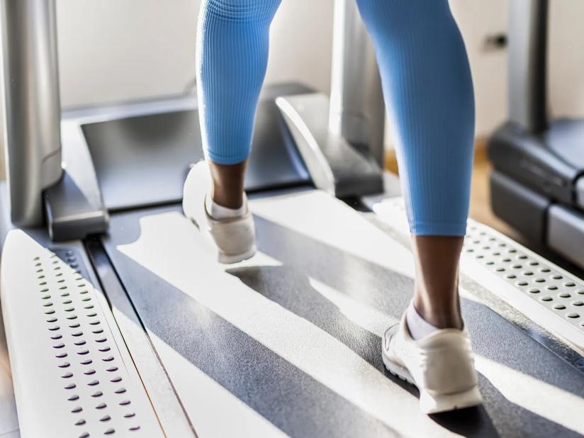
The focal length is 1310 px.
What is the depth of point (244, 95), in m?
2.311
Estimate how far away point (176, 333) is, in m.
2.231
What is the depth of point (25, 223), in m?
2.662
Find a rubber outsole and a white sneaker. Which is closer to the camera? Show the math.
Rubber outsole: pixel (434, 398), depth ≈ 196.5 cm
White sneaker: pixel (214, 229), depth ≈ 242.0 cm
Depths: 196.5 < 242.0
Closer to the camera: rubber outsole
